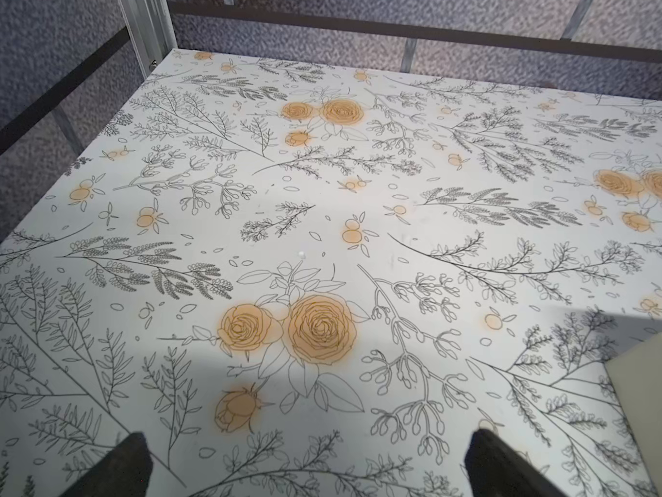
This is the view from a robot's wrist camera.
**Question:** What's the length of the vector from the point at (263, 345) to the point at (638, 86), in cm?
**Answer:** approximately 45.7 cm

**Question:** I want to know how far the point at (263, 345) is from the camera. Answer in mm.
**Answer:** approximately 170 mm

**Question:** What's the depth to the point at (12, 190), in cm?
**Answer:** approximately 23.3 cm

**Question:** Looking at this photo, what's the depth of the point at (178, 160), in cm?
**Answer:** approximately 25.0 cm

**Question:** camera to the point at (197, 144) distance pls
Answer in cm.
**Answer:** approximately 26.3 cm

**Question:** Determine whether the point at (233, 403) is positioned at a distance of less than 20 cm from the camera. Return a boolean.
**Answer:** true

